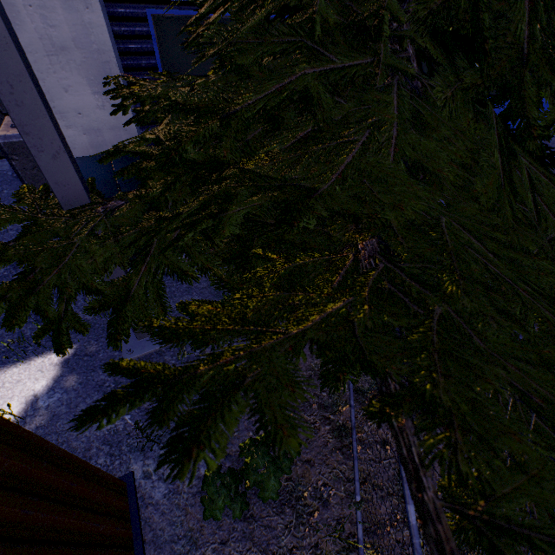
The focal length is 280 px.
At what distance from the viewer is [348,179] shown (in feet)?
4.33

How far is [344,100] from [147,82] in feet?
9.75

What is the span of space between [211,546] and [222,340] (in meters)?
2.31

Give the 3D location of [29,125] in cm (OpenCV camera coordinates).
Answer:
(-138, -85, 154)

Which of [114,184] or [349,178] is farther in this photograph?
[114,184]

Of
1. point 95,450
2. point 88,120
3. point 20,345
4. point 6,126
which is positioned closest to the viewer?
point 95,450

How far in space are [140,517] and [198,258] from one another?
6.77 feet

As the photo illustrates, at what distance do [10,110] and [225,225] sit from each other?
1423 millimetres

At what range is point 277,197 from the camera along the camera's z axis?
126 cm

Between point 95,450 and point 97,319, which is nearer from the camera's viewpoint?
point 95,450

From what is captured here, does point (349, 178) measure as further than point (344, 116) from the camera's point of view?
No

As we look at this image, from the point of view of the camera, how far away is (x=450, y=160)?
57.9 inches

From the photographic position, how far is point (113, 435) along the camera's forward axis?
98.0 inches

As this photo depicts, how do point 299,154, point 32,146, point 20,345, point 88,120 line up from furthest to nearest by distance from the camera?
1. point 88,120
2. point 20,345
3. point 32,146
4. point 299,154

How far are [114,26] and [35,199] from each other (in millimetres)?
2930

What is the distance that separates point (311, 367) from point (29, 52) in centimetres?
468

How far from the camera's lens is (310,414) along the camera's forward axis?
273cm

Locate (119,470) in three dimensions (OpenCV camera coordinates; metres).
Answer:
(-1.34, 1.63, 2.34)

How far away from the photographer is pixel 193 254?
6.10 feet

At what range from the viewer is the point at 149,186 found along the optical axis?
6.59 ft

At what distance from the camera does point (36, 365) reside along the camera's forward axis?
2836 mm

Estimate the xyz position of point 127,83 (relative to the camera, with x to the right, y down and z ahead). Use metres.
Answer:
(-1.99, -2.56, 3.67)

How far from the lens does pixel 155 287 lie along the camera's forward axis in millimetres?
1743
